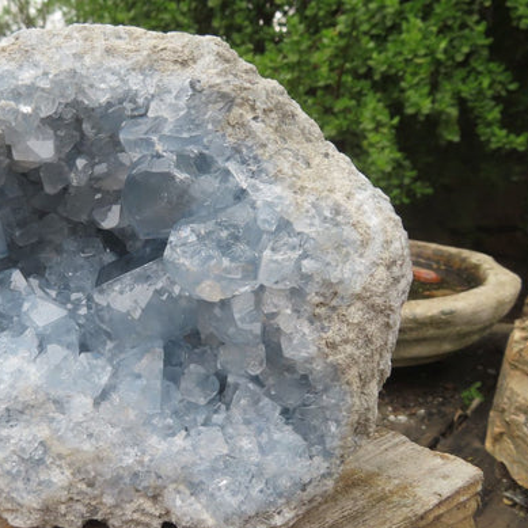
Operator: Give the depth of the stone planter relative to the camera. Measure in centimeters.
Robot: 112.5 centimeters
